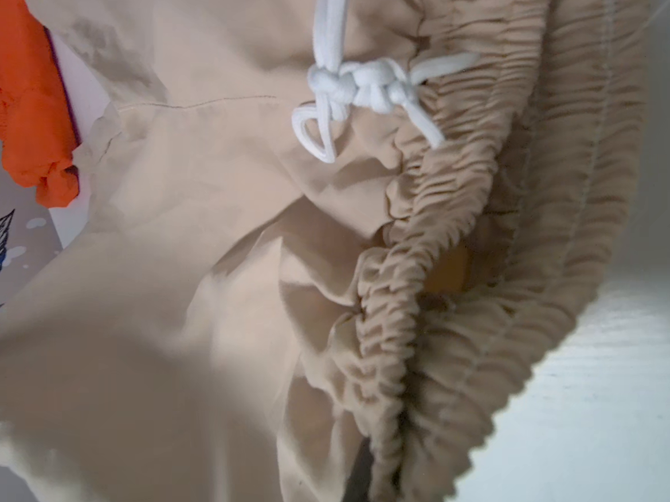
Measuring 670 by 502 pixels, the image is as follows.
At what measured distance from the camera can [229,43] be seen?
0.194 m

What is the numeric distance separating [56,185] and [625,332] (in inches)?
23.88

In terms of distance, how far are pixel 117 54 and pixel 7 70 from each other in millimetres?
355

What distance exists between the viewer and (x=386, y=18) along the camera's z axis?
0.116m

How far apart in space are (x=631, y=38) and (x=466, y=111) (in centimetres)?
4.9

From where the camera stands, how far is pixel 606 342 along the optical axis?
0.122 metres

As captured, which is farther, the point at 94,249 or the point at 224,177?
the point at 94,249

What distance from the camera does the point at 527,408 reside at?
0.499ft

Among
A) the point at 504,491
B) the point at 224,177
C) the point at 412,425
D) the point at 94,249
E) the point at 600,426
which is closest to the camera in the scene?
the point at 412,425

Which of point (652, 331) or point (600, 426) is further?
point (600, 426)

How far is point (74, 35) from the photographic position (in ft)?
1.152

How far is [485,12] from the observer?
0.327 ft

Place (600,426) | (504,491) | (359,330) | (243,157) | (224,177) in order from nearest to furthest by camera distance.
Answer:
(359,330)
(600,426)
(504,491)
(243,157)
(224,177)

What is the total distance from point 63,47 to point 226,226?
344mm

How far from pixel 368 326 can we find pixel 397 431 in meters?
0.025

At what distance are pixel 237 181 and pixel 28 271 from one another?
0.692 metres

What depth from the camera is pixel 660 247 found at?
10.4cm

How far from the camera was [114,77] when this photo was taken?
31.7 cm

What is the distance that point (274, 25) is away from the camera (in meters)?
0.174

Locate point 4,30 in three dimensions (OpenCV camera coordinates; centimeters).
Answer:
(-38.5, -24.6, 51.0)

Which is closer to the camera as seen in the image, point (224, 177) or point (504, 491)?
point (504, 491)

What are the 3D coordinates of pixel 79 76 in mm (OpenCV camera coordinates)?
(-262, -172, 440)

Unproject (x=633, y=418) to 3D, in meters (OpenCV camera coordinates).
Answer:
(0.104, 0.055, 0.122)
